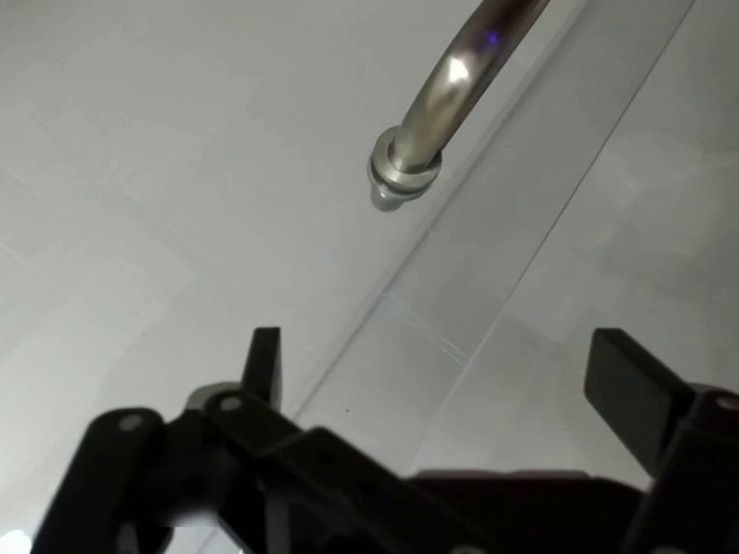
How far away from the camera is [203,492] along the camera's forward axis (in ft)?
0.369

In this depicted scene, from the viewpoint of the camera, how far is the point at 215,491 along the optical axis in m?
0.113

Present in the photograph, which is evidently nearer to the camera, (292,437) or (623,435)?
(292,437)

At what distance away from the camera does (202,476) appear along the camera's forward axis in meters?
0.111

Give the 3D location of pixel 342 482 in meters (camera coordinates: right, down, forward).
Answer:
(-0.004, 0.031, 0.085)

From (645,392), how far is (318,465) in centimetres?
8.8

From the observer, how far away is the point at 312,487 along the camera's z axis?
0.084 m

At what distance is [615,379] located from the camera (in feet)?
0.501

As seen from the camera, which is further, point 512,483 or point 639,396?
point 639,396

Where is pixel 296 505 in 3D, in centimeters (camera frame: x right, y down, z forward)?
(-1.2, 3.7, 9.1)

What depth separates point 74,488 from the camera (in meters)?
0.087

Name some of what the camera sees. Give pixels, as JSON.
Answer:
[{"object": "handle", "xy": [447, 92]}]

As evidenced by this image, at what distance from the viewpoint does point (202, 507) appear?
11.2 centimetres

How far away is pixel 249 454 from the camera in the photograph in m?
0.098

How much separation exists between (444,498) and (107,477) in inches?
2.17
